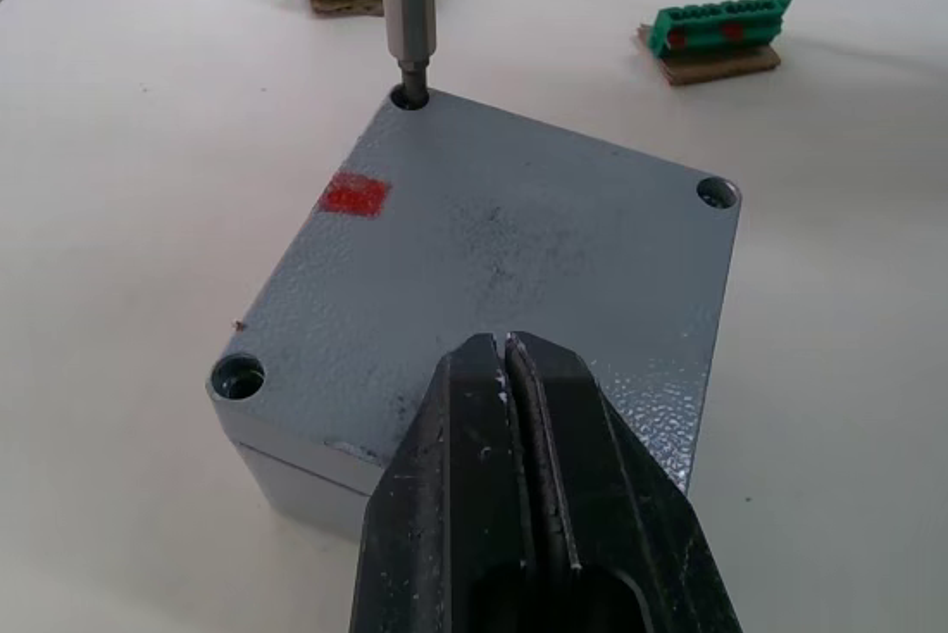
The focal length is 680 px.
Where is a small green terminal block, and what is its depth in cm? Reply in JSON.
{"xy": [695, 28], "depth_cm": 23.3}
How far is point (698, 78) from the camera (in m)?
0.244
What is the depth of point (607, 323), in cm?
11.1
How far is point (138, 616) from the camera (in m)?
0.144
